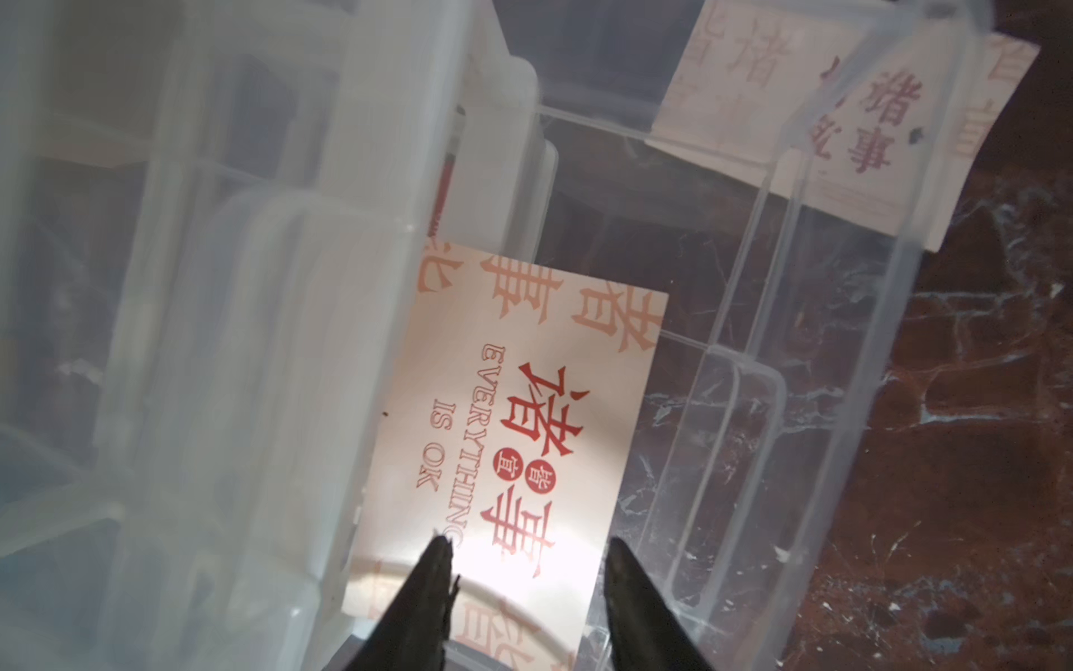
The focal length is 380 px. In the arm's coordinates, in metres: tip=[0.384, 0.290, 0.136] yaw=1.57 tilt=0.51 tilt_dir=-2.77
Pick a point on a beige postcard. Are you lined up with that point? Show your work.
Beige postcard: pixel (521, 440)
Spot straight below the gripper: (551, 485)
Offset right in the picture ~ -0.011 m
Offset up in the picture ~ 0.015 m
Picture right, in the arm's axes = (cos(yaw), sin(yaw)) = (cos(1.57), sin(1.57)) = (0.001, 1.000)
Picture up, in the arm's axes = (-sin(yaw), cos(yaw)) = (-1.000, 0.001)
Move = offset right * picture right + offset up * picture up = -0.011 * (0.001, 1.000) + 0.015 * (-1.000, 0.001) = (-0.015, -0.011) m
Target = tip + move = (0.384, 0.290) + (-0.015, -0.011) = (0.369, 0.279) m
Distance to move = sqrt((-0.015)**2 + (-0.011)**2) = 0.019 m
Lined up (within 0.02 m)? 0.019 < 0.02, so yes
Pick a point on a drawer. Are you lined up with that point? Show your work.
Drawer: pixel (843, 359)
Spot straight below the gripper: (551, 485)
Offset right in the picture ~ 0.138 m
Offset up in the picture ~ 0.042 m
Picture right, in the arm's axes = (cos(yaw), sin(yaw)) = (cos(1.57), sin(1.57)) = (0.001, 1.000)
Picture up, in the arm's axes = (-sin(yaw), cos(yaw)) = (-1.000, 0.001)
Move = offset right * picture right + offset up * picture up = 0.138 * (0.001, 1.000) + 0.042 * (-1.000, 0.001) = (-0.042, 0.138) m
Target = tip + move = (0.384, 0.290) + (-0.042, 0.138) = (0.342, 0.428) m
Distance to move = sqrt((-0.042)**2 + 0.138**2) = 0.144 m
Lined up (within 0.02 m)? 0.144 >= 0.02, so no
